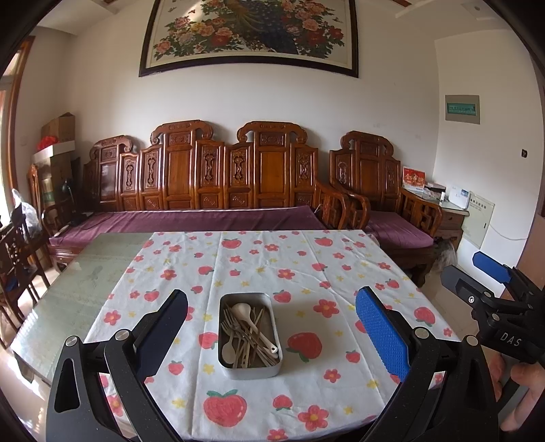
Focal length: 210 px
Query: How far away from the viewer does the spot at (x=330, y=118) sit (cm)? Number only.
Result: 144.7
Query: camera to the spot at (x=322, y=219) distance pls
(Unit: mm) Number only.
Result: 1396
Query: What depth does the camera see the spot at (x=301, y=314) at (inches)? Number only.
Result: 20.1
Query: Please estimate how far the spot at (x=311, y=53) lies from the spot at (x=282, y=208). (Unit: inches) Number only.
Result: 51.2
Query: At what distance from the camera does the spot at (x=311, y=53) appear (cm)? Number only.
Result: 118.5
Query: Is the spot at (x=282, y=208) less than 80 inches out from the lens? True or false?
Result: True
